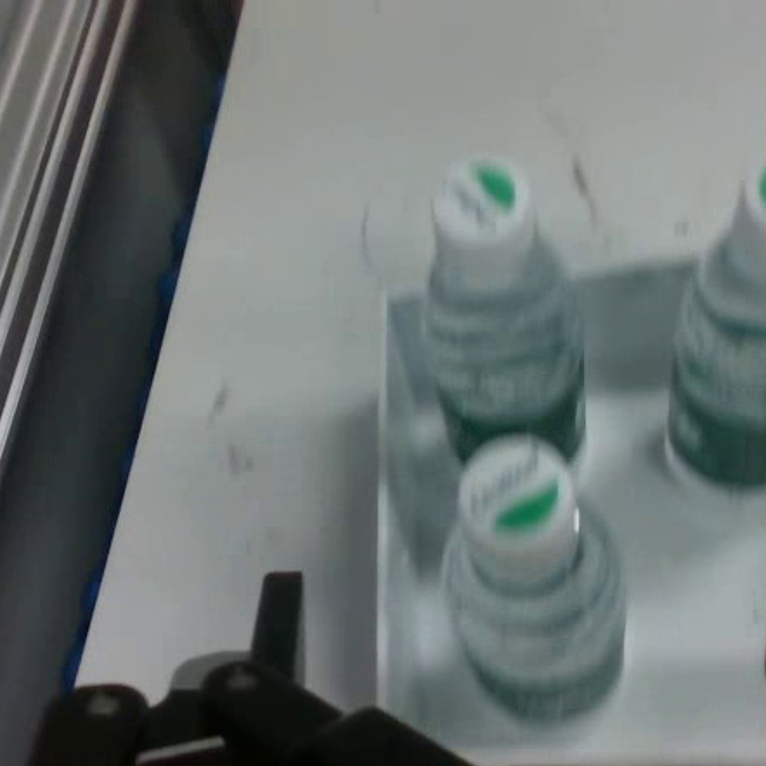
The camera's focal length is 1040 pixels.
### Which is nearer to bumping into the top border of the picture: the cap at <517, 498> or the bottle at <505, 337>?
the bottle

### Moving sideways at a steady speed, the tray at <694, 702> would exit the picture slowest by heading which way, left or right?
left

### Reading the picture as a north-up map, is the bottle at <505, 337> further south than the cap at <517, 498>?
no

